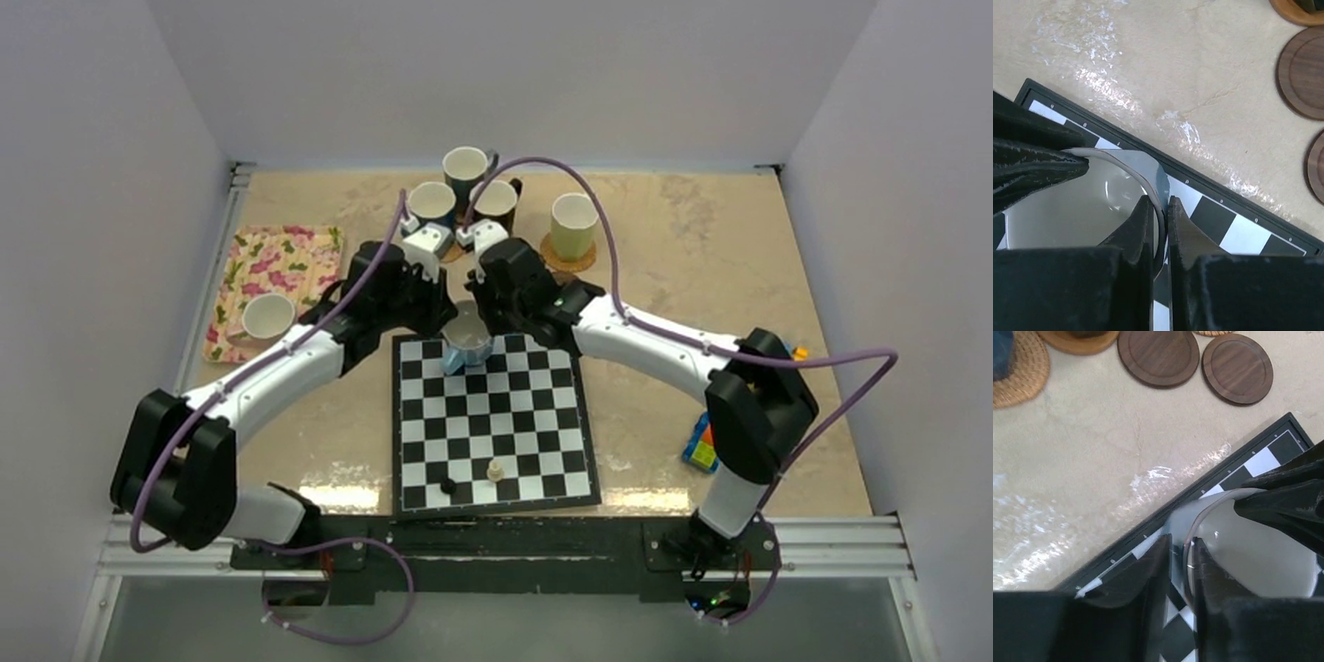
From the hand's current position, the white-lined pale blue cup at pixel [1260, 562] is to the right.
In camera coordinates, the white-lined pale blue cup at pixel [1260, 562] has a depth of 7.1 in.
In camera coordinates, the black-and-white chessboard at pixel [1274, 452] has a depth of 11.6 in.
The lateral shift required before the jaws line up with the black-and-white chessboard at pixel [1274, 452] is 3.7 in to the right.
